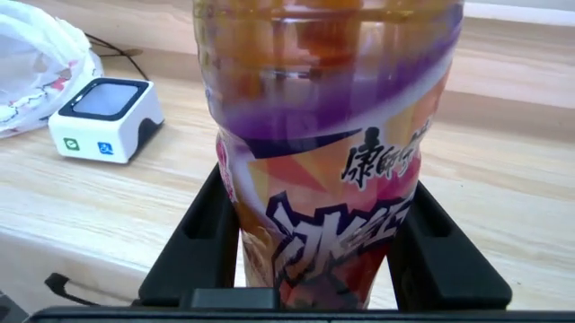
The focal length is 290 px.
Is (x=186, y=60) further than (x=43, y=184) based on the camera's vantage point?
Yes

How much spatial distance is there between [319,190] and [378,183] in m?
0.015

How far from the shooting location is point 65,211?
12.26 inches

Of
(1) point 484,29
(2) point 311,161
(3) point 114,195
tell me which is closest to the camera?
(2) point 311,161

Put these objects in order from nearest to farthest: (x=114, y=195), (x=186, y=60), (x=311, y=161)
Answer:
(x=311, y=161), (x=114, y=195), (x=186, y=60)

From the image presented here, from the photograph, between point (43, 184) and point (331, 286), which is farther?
point (43, 184)

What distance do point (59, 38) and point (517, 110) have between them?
0.810 meters

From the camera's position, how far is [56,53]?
0.520 m

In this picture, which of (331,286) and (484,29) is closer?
(331,286)

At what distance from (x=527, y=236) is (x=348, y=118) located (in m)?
0.362

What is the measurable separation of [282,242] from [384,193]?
0.102ft

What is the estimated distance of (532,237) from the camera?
0.311m

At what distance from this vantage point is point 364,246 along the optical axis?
83 millimetres

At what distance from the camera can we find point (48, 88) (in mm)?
513

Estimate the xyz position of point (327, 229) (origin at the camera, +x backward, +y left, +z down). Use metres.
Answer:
(-0.077, -0.011, 0.018)

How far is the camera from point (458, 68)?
52.8cm

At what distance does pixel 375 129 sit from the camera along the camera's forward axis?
2.49 inches

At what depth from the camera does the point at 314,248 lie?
81mm

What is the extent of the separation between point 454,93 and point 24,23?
764 mm

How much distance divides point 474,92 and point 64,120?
0.653 metres

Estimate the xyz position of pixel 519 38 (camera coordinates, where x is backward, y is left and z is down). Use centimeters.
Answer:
(-47.5, -38.1, -20.3)

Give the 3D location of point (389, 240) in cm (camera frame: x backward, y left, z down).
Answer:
(-8.8, -3.1, 2.4)

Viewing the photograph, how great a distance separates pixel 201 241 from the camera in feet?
0.260
